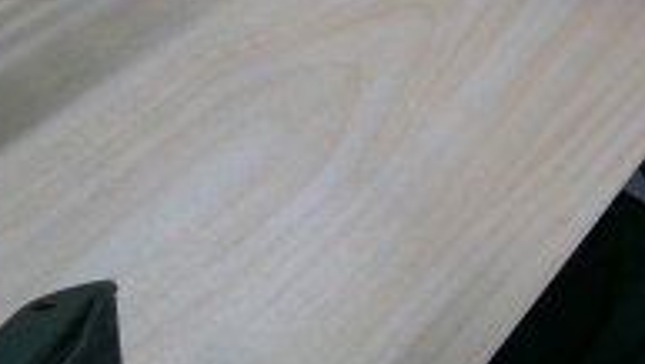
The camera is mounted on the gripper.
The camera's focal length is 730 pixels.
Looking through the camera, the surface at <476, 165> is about 15.9 cm away.
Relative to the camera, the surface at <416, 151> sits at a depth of 15.7 cm.
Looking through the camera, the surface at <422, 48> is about 17.5 cm away.
